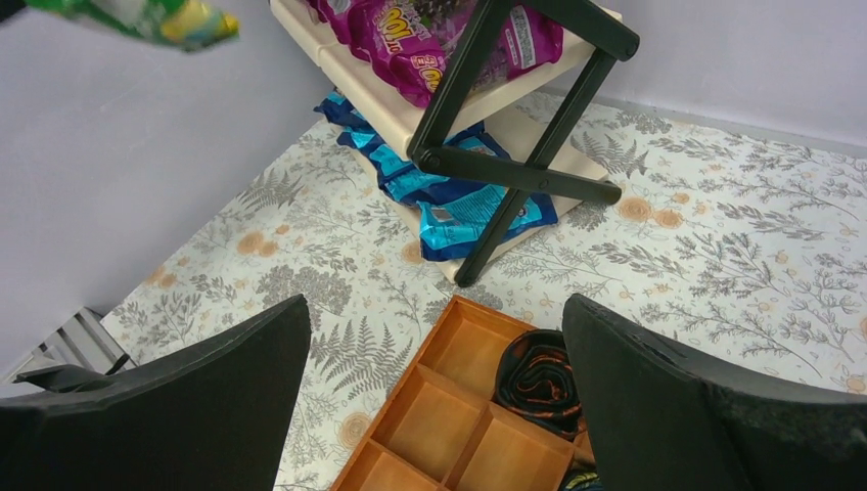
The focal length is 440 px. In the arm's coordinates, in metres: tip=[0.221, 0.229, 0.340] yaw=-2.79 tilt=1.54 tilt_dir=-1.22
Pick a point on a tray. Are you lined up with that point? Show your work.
Tray: pixel (447, 442)
Spot straight below the gripper: (528, 488)
Offset right in the picture ≈ -0.074 m
Offset up in the picture ≈ 0.044 m
Picture right, in the arm's axes = (cos(yaw), sin(yaw)) = (cos(-2.79), sin(-2.79)) = (-0.939, -0.344)
Picture up, in the arm's axes = (-sin(yaw), cos(yaw)) = (0.344, -0.939)
Move = offset right · picture right + offset up · picture up = -0.074 · (-0.939, -0.344) + 0.044 · (0.344, -0.939) = (0.085, -0.016) m
Goal = tip + move = (0.221, 0.229) + (0.085, -0.016) = (0.306, 0.213) m
Length of the move = √(0.085² + (-0.016)²) = 0.086 m
Lined up (within 0.02 m)? 0.086 ≥ 0.02, so no
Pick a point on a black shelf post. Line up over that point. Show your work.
Black shelf post: pixel (528, 178)
Spot straight below the gripper: (528, 488)
Offset right in the picture ≈ 0.045 m
Offset up in the picture ≈ 0.260 m
Picture right, in the arm's axes = (cos(yaw), sin(yaw)) = (cos(-2.79), sin(-2.79)) = (-0.939, -0.344)
Picture up, in the arm's axes = (-sin(yaw), cos(yaw)) = (0.344, -0.939)
Move = offset right · picture right + offset up · picture up = 0.045 · (-0.939, -0.344) + 0.260 · (0.344, -0.939) = (0.047, -0.260) m
Goal = tip + move = (0.221, 0.229) + (0.047, -0.260) = (0.268, -0.031) m
Length of the move = √(0.047² + (-0.260)²) = 0.264 m
Lined up before moving (within 0.02 m)? 0.264 ≥ 0.02, so no
